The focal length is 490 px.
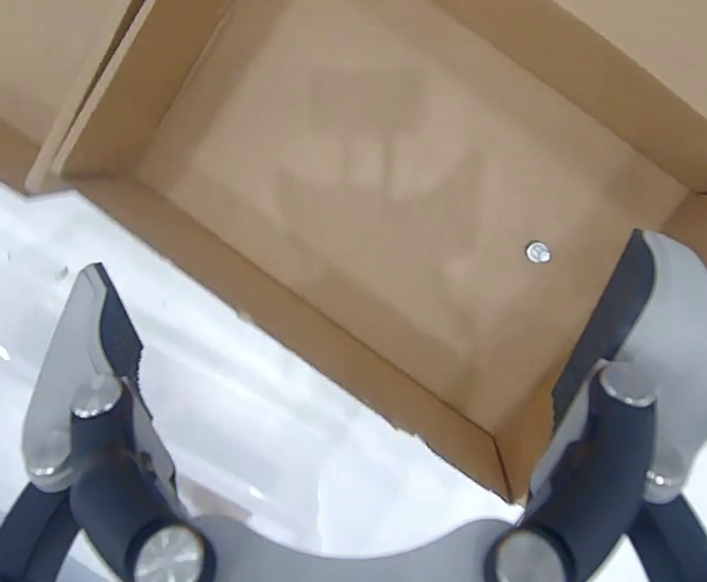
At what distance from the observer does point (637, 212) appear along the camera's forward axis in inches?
11.73

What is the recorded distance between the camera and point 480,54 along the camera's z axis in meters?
0.282

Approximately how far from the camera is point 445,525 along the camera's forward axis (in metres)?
0.363

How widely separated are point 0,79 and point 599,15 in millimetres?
373

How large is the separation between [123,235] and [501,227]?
0.834ft

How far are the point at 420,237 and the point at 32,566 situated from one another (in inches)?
10.36

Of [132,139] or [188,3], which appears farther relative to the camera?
[132,139]

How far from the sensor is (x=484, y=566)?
0.063 m

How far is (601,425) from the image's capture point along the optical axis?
0.258 ft

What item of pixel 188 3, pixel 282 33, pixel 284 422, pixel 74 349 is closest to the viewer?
pixel 74 349

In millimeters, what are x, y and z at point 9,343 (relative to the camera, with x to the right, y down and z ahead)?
(-256, 41, 358)

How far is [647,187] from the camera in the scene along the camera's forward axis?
0.294 meters

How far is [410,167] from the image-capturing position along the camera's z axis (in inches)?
11.83

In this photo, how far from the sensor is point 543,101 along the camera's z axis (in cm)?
28.7

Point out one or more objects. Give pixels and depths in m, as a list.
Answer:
- small screw (540,250): 0.307 m

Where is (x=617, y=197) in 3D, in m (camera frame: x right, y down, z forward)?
(0.165, -0.057, 0.297)

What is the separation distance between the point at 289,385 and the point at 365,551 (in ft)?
0.446

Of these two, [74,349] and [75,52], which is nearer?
[74,349]
